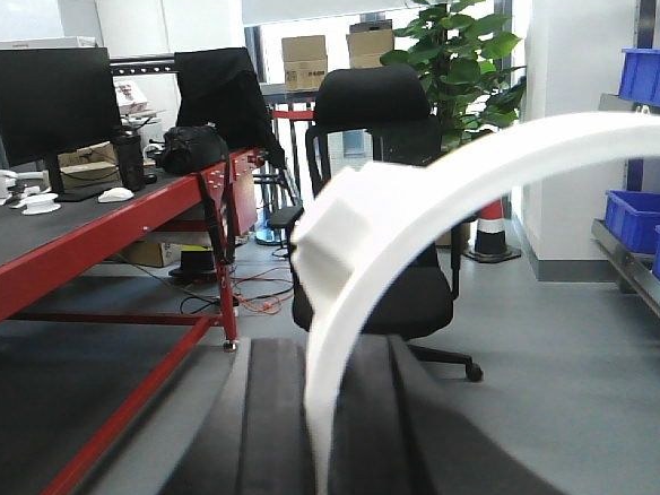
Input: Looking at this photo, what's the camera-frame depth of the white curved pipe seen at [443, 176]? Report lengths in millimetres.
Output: 80 mm
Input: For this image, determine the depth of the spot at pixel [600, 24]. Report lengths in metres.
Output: 2.22 m
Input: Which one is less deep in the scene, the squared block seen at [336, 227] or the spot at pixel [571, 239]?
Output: the squared block seen at [336, 227]
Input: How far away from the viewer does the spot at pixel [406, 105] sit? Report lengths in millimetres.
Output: 1891 mm
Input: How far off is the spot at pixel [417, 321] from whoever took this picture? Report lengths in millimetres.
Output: 1592 mm
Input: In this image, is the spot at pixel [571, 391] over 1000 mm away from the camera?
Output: yes
